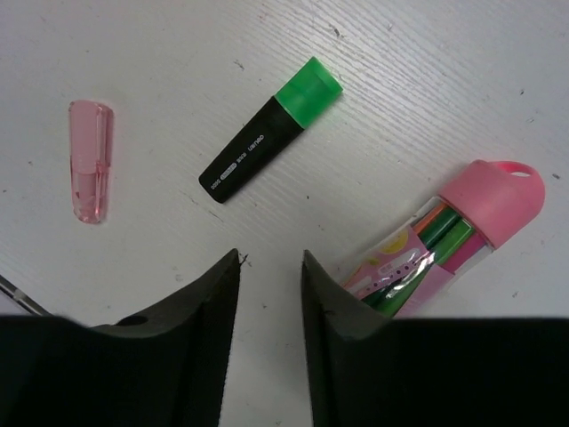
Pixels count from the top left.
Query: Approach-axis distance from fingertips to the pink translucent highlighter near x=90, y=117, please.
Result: 4.6 inches.
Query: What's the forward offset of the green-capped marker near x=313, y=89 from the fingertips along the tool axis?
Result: 3.9 inches.
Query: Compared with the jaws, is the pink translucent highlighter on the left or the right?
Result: Left.
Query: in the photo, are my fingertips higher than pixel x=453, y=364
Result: Yes.
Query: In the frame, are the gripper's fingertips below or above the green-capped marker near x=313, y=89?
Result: Below.
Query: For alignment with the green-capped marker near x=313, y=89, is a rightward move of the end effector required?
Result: Yes.
